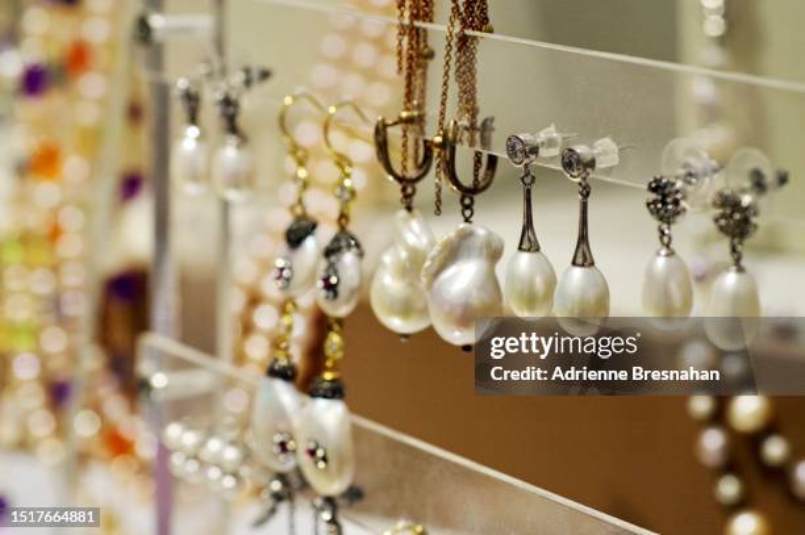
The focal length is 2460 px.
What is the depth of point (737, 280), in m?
0.428
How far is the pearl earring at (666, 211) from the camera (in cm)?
42.6
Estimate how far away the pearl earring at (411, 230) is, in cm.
45.5
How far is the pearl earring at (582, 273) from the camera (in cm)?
42.3
